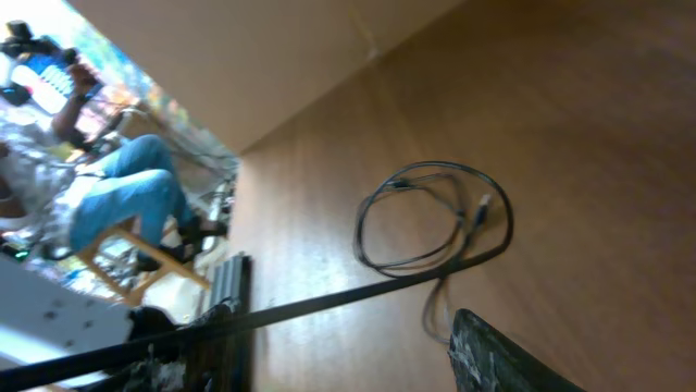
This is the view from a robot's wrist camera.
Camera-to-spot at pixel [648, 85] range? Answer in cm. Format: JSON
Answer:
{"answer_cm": 36.8}
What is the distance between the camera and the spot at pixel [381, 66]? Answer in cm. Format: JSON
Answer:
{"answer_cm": 72.2}
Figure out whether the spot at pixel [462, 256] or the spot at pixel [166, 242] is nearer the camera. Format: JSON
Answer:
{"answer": "spot at pixel [462, 256]"}
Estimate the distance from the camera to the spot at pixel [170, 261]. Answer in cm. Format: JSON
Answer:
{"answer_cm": 170.3}
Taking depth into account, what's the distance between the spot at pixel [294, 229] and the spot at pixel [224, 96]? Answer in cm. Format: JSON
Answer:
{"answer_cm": 38.0}
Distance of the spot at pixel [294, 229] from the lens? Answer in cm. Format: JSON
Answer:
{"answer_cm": 55.3}
